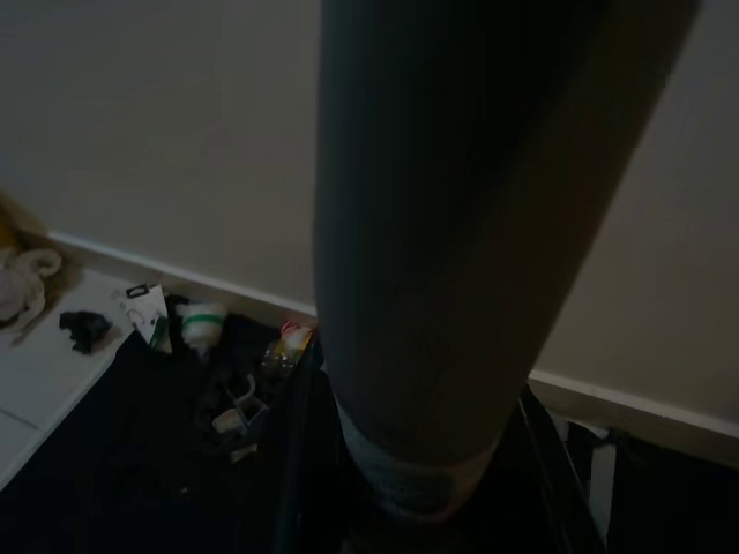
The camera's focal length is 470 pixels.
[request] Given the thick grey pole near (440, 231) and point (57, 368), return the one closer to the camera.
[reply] thick grey pole near (440, 231)
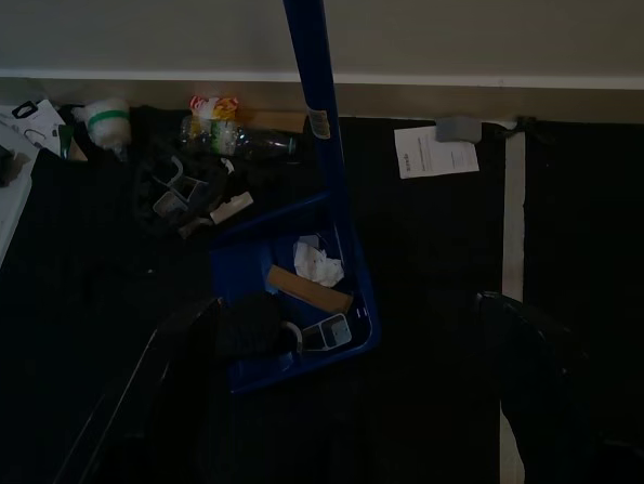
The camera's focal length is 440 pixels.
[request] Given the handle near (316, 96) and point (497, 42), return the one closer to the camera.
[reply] handle near (316, 96)
